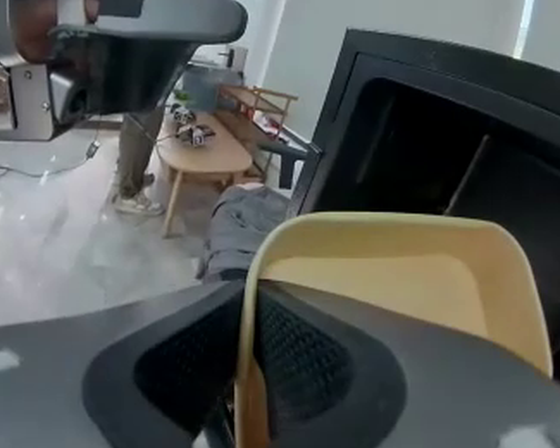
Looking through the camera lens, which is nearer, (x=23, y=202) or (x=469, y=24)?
(x=469, y=24)

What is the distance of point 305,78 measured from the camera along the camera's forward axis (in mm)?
1604

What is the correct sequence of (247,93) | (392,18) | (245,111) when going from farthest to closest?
(245,111) > (247,93) > (392,18)

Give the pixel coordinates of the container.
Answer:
(397, 288)

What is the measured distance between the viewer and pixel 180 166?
1090 mm

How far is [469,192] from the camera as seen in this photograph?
14.49 inches

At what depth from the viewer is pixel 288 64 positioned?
1717mm

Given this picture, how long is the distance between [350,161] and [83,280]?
1.26 metres

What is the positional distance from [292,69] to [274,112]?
1.595ft

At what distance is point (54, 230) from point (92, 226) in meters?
0.21

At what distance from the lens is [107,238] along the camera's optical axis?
1214 millimetres

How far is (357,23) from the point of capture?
1.17 metres

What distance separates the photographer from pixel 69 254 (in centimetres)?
106.4

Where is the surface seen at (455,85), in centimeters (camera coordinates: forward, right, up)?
(12.2, 10.4, 7.3)

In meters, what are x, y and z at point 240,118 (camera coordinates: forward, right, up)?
(1.881, -0.304, 0.811)

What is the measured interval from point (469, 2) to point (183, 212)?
1819 millimetres

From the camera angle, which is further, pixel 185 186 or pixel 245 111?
pixel 245 111

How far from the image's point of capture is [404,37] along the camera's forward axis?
0.443ft
